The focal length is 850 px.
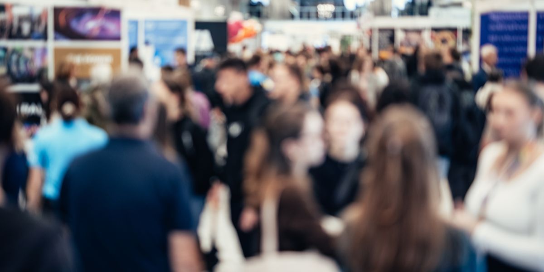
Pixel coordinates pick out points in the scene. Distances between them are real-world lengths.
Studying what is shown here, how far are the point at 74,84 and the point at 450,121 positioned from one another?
3.21 metres

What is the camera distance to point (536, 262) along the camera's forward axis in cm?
309

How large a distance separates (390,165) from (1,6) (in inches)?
235

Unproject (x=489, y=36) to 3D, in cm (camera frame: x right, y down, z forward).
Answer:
(266, -122, 1031)

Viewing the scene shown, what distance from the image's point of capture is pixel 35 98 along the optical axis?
768cm

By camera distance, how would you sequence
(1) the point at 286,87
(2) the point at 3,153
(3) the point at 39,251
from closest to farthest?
(3) the point at 39,251
(2) the point at 3,153
(1) the point at 286,87

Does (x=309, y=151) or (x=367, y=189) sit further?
(x=309, y=151)

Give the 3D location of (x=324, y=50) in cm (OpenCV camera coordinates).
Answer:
(114, -184, 1825)

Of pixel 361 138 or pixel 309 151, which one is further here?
pixel 361 138

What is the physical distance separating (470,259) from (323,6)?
225 feet

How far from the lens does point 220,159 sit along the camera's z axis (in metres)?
8.12

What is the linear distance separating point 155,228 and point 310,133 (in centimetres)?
66

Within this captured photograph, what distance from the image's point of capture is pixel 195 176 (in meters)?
5.55

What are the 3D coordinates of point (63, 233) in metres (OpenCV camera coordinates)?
(-0.45, 0.21, 1.82)

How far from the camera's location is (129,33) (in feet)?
43.2

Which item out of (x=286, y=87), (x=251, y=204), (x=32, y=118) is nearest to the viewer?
(x=251, y=204)

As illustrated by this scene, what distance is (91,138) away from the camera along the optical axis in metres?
4.73

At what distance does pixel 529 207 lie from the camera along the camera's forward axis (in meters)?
3.17

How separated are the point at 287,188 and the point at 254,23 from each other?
26.0 metres

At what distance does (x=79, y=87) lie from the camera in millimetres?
8148

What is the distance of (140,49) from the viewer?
12844 millimetres

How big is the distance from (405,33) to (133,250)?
18683 millimetres

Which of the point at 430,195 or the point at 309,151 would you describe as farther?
the point at 309,151
